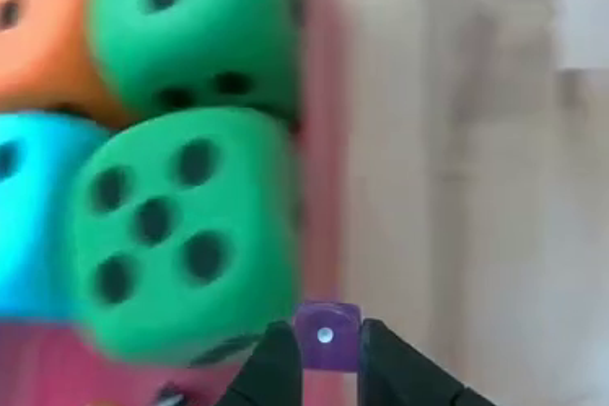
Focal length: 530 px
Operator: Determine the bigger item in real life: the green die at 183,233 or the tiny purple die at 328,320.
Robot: the green die
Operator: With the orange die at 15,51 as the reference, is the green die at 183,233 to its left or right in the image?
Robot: right
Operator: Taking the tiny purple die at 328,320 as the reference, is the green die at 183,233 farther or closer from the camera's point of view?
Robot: farther
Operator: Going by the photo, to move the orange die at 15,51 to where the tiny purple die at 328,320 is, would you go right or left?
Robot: right
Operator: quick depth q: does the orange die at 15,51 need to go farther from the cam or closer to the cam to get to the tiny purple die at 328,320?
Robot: closer
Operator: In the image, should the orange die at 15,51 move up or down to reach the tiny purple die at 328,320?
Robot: down
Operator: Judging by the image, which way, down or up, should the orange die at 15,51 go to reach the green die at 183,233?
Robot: down
